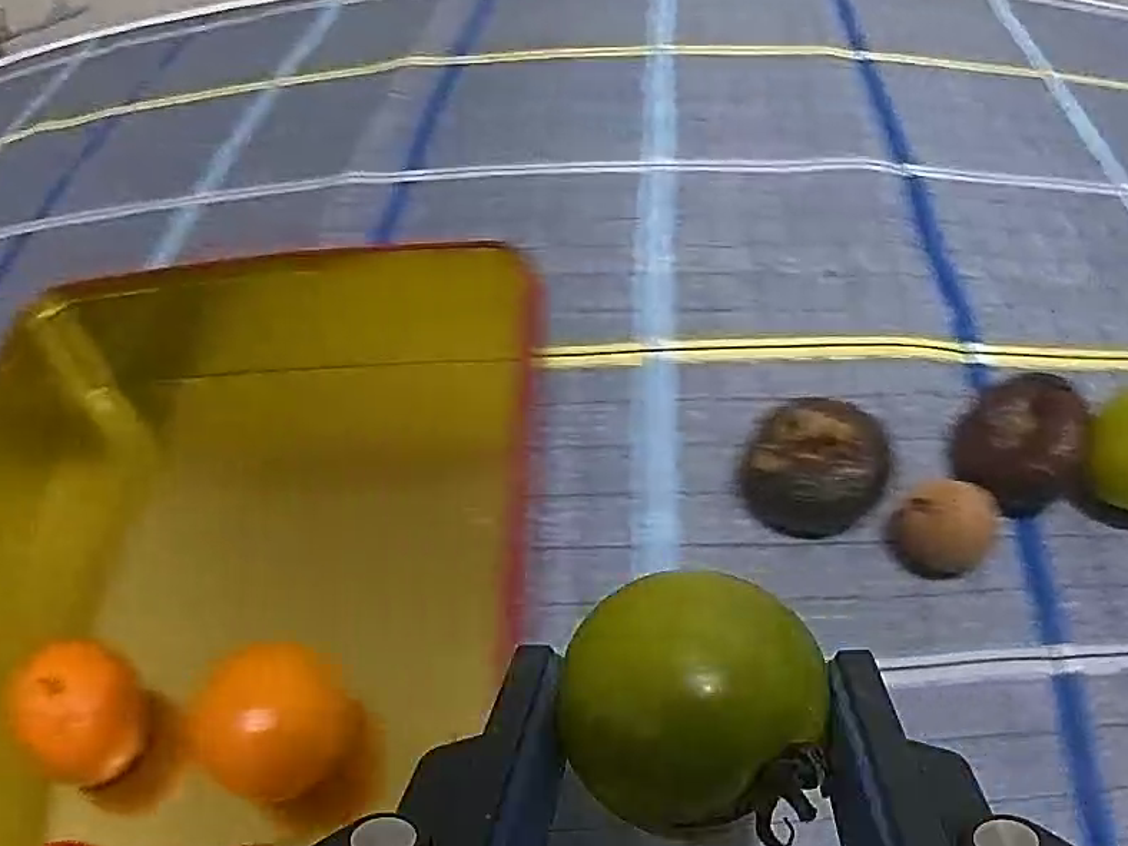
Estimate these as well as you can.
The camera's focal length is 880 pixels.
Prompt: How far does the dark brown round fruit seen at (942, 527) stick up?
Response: approx. 2 cm

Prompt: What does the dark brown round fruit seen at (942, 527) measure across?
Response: approx. 3 cm

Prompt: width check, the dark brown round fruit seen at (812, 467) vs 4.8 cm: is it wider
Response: no

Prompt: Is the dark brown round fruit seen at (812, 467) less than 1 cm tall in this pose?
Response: no

